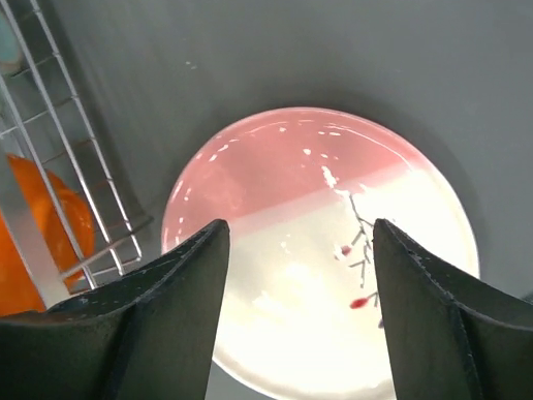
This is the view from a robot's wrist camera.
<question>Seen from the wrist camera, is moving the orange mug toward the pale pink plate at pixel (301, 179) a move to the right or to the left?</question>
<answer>right</answer>
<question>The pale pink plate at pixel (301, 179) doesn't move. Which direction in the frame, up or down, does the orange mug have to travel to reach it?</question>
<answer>up</answer>
